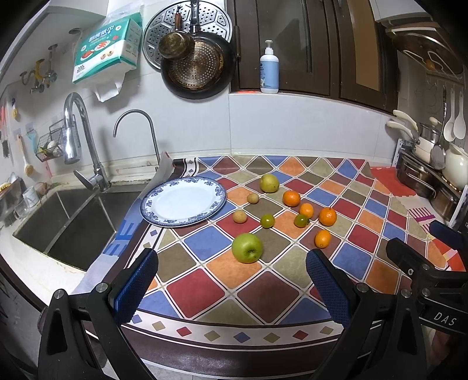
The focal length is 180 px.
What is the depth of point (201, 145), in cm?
58.9
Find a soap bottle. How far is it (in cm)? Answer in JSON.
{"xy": [268, 61], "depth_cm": 42.4}
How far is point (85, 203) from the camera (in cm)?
50.0
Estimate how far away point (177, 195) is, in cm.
47.0
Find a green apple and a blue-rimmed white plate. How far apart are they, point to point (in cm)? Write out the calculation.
Green apple: pixel (247, 247), depth ≈ 26.6 cm
Blue-rimmed white plate: pixel (181, 202), depth ≈ 44.1 cm
Gap across the image ≈ 16.5 cm
Depth gap = 44.1 - 26.6 = 17.5 cm
Distance = √(gap across the image² + depth gap²) = √(16.5² + 17.5²) = 24.1 cm
